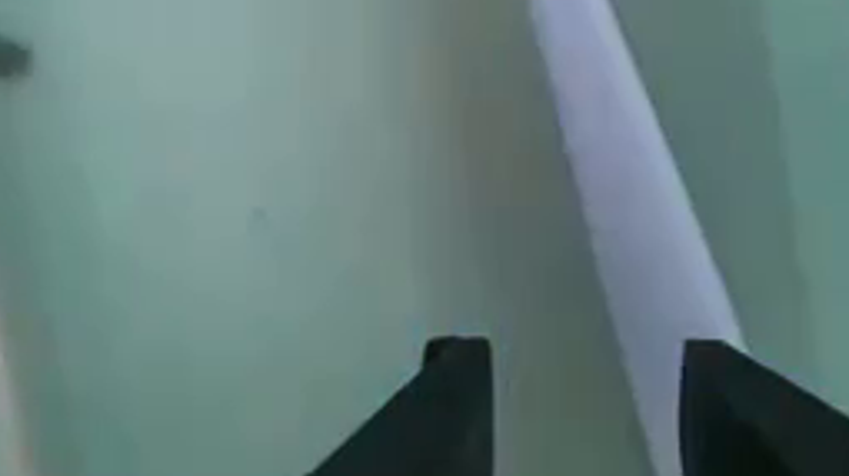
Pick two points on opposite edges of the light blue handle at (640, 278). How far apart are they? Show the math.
Real size ~ 1.4 cm
Opposite edges: (602, 289), (711, 259)
Size in the image = sqrt((711 - 602)**2 + (289 - 259)**2) = 113 px
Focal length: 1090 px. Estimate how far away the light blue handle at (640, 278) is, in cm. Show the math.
Distance from the camera = focal length * real size / size in the image = 1090 * 1.4 / 113 = 13.5 cm
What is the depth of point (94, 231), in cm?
13.1
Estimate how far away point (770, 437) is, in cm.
8.2
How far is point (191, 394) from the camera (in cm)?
13.3
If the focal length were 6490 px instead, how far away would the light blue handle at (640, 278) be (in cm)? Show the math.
Distance from the camera = focal length * real size / size in the image = 6490 * 1.4 / 113 = 80.4 cm
